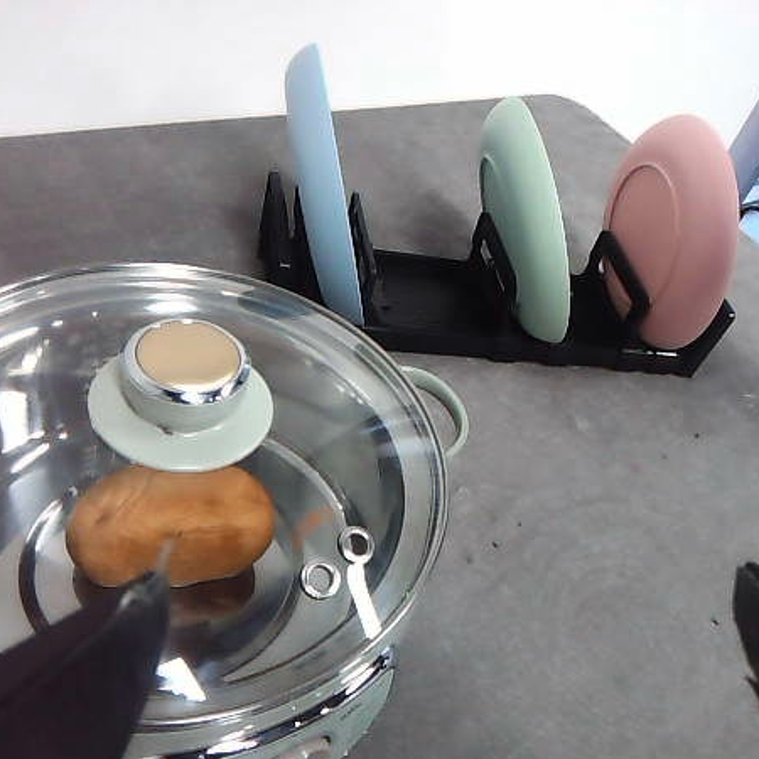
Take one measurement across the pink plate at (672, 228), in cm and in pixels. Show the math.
Physical size: about 19.7 cm
Edge pixels: (653, 348), (686, 114)
Size in the image = sqrt((686 - 653)^2 + (348 - 114)^2) = 236 px
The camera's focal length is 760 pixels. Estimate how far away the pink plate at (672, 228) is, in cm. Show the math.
Distance = focal length * physical size / size in the image = 760 * 19.7 / 236 = 63.4 cm
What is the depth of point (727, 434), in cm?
69.8
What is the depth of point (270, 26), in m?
0.768
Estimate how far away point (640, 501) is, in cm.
60.3
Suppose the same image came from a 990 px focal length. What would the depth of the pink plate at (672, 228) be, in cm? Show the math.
Distance = focal length * physical size / size in the image = 990 * 19.7 / 236 = 82.6 cm
